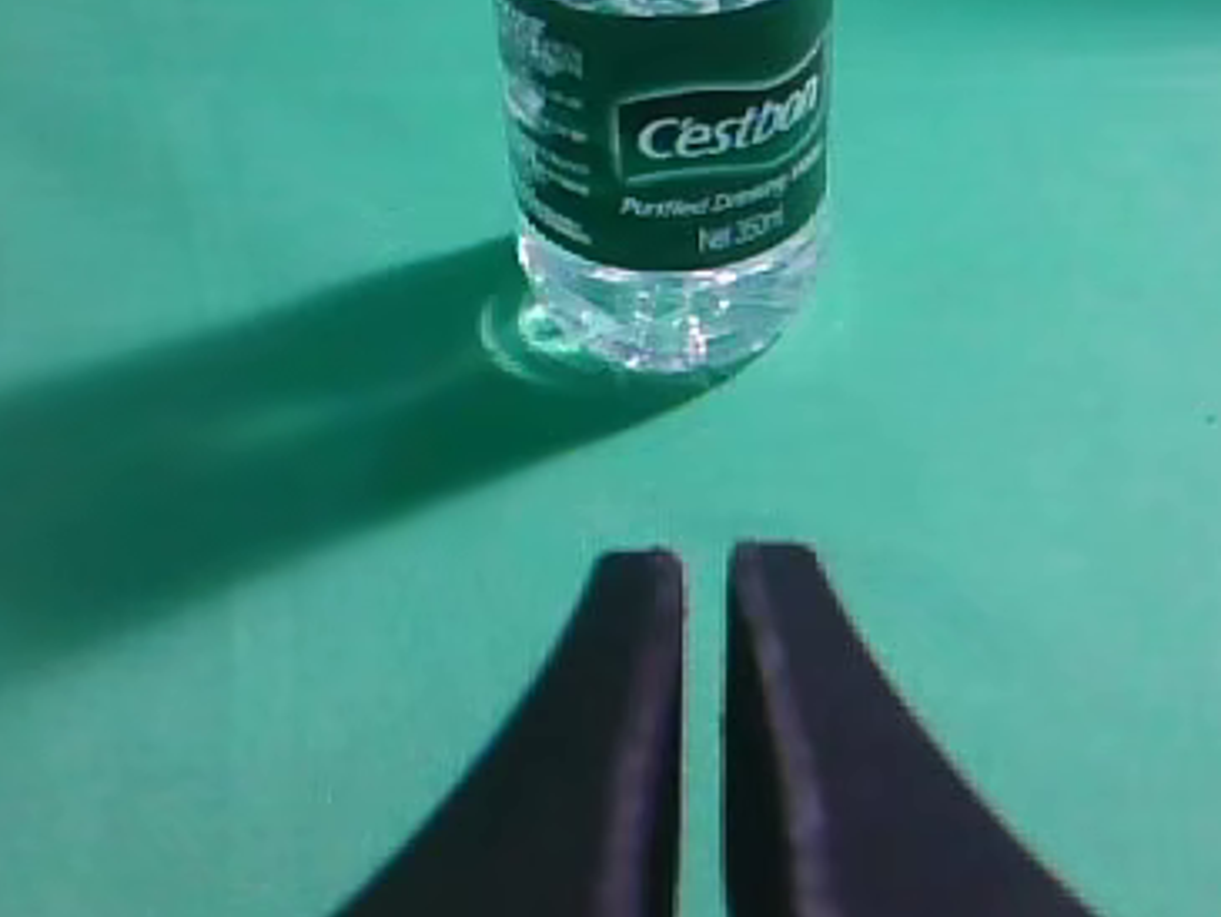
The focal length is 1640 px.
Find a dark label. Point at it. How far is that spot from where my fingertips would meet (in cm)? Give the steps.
Where the fingertips would meet: at (713, 673), depth ≈ 12.0 cm
Dark label: at (664, 128), depth ≈ 27.7 cm
Forward = object depth − fingertip depth = 27.7 − 12.0 = 15.7 cm
Right of the fingertips ≈ -0.5 cm
Down from the fingertips ≈ -5.0 cm
Total distance = √(forward² + right² + down²) = √(15.7² + (-0.5)² + (-5.0)²) = 16.5 cm
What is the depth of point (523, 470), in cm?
30.3
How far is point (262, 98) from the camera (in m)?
0.400
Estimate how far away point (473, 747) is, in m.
0.258
